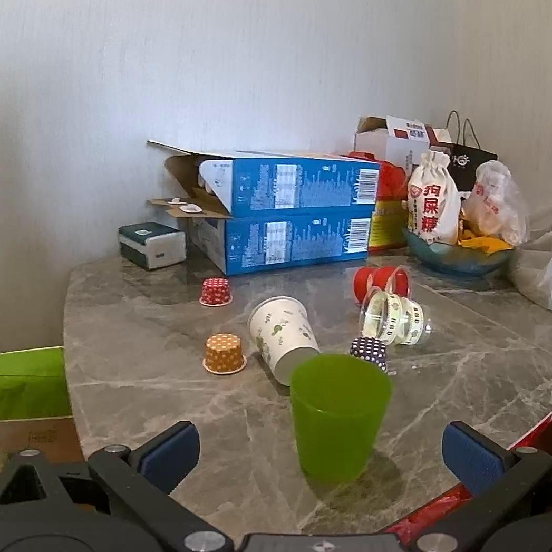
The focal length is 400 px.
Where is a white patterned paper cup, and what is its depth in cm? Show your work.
Pixel: (286, 339)
Opposite edges: (259, 353), (310, 324)
Size in the image = sqrt((310 - 259)**2 + (353 - 324)**2) = 59 px
True size ~ 6.1 cm
Distance from the camera = focal length * true size / size in the image = 400 * 6.1 / 59 = 41.4 cm
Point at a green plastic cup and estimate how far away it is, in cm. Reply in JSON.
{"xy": [339, 418], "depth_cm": 25.8}
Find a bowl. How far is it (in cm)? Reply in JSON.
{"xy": [460, 257], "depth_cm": 71.0}
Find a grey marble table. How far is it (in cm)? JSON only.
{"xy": [152, 341], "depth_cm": 47.0}
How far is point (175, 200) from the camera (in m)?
0.720
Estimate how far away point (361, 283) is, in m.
0.575
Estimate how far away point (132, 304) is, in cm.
56.0
